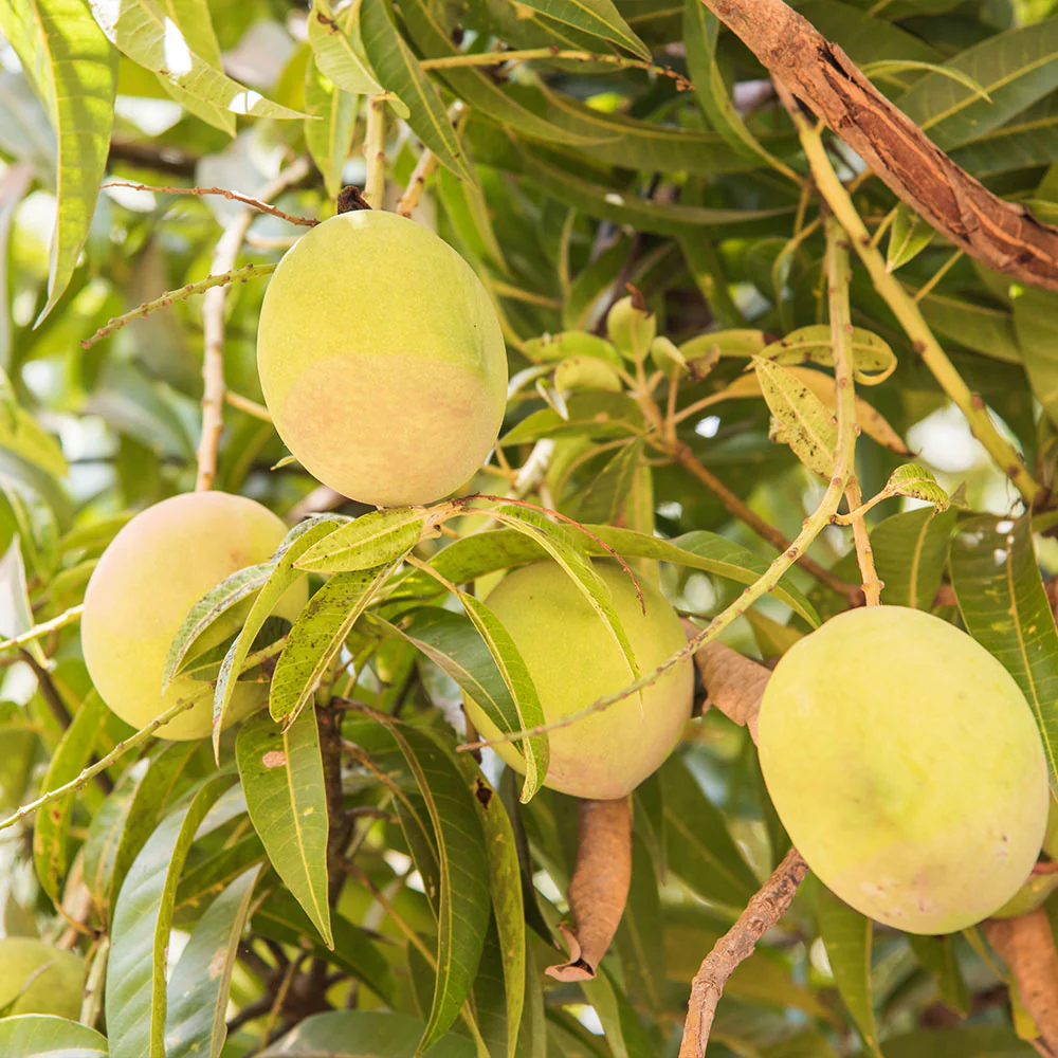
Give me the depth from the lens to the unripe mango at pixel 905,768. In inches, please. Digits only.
19.9
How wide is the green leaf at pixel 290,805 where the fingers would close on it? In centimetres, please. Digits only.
2.8
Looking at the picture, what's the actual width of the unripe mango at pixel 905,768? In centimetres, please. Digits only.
8.1
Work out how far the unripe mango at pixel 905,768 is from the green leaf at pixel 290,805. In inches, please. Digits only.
8.5
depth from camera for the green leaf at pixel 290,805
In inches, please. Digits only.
23.5
